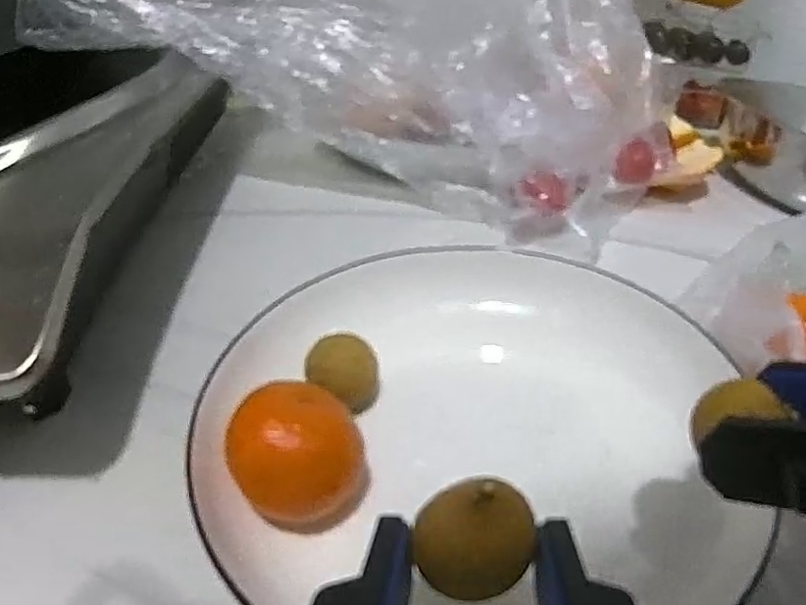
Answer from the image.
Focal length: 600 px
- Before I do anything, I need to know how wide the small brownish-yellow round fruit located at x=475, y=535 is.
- The small brownish-yellow round fruit located at x=475, y=535 has a width of 2.4 cm.
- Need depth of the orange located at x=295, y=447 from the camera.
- Seen from the camera, the orange located at x=295, y=447 lies at a depth of 14.6 cm.
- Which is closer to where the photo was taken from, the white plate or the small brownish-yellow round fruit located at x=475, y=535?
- Between the white plate and the small brownish-yellow round fruit located at x=475, y=535, the one more in the foreground is the small brownish-yellow round fruit.
